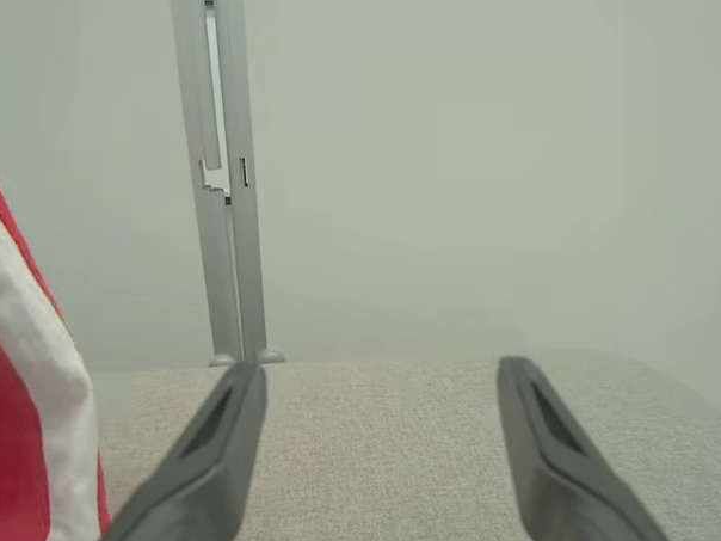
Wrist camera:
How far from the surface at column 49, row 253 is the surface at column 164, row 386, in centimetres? 37.5
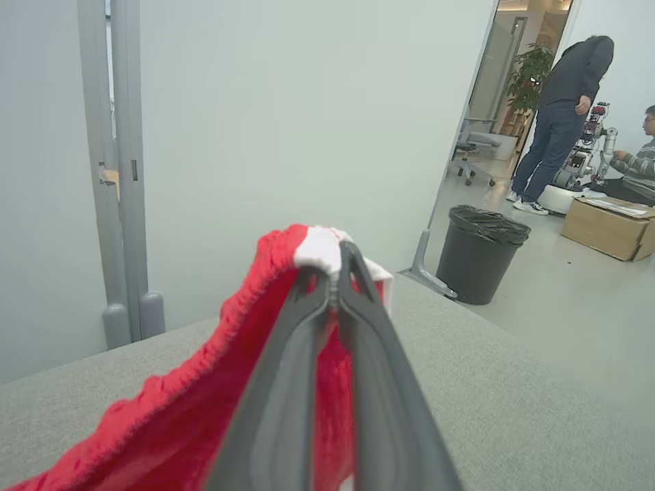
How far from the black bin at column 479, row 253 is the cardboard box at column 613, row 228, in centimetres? 190.4
